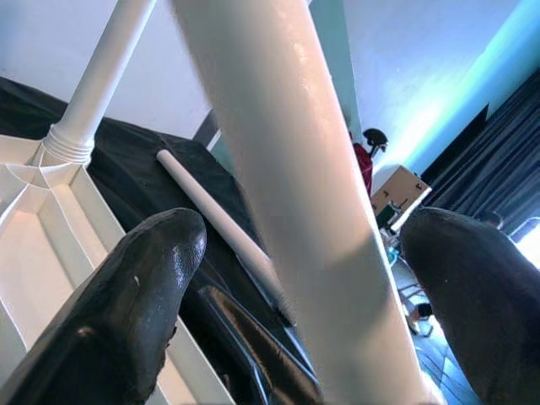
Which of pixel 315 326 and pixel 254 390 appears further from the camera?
pixel 254 390

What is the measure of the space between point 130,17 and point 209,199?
341mm

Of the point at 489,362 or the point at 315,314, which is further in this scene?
the point at 315,314

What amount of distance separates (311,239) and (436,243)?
0.030 metres

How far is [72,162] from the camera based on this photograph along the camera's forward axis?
419 millimetres

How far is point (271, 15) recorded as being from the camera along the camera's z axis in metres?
0.081

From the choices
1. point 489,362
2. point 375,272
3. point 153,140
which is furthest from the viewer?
point 153,140

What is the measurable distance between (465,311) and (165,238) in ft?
0.225

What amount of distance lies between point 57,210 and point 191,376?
21.6cm

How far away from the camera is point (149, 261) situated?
7.1 centimetres

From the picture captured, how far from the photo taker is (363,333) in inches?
3.40

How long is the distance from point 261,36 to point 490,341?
81mm

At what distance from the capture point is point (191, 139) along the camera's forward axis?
0.941m

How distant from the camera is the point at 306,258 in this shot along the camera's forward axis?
0.274 feet

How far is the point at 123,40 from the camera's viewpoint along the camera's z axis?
1.308 feet

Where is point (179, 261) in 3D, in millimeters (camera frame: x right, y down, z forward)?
(-23, 15, 83)

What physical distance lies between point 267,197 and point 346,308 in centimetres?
3.4

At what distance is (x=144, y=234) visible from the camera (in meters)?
0.079

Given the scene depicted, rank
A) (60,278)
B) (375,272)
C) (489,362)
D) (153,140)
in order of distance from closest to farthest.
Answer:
(489,362) → (375,272) → (60,278) → (153,140)

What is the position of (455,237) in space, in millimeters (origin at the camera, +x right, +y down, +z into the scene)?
(42, 8, 79)

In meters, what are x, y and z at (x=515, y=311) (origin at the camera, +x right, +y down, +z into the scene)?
(0.043, 0.020, 0.061)

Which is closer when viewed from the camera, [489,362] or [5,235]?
[489,362]

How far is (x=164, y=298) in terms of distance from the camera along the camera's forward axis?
7.2 centimetres
